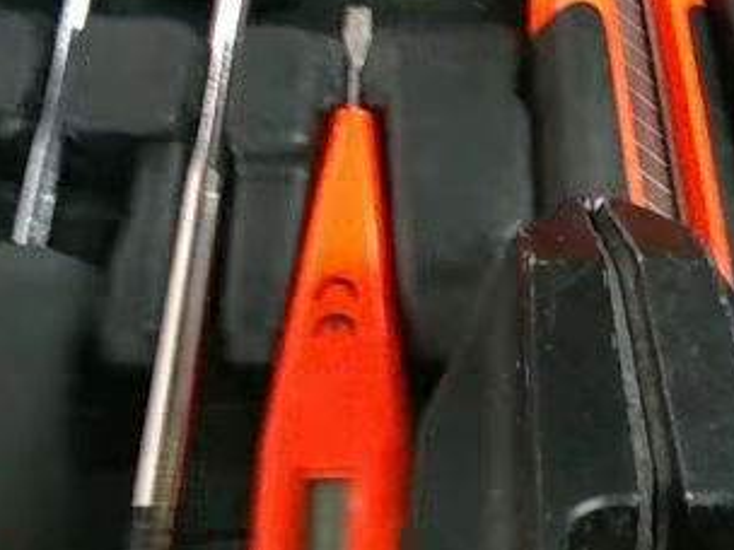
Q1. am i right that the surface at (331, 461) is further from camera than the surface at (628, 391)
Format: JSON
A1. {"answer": true}

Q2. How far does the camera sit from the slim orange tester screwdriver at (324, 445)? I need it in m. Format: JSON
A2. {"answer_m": 0.12}

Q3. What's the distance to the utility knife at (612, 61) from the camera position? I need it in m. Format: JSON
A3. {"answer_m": 0.13}

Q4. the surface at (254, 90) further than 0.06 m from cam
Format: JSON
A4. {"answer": true}

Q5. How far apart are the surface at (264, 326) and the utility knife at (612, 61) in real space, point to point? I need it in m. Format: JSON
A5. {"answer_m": 0.06}

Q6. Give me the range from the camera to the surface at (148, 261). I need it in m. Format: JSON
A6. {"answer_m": 0.13}

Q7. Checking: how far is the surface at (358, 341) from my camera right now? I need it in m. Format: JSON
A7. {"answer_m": 0.12}

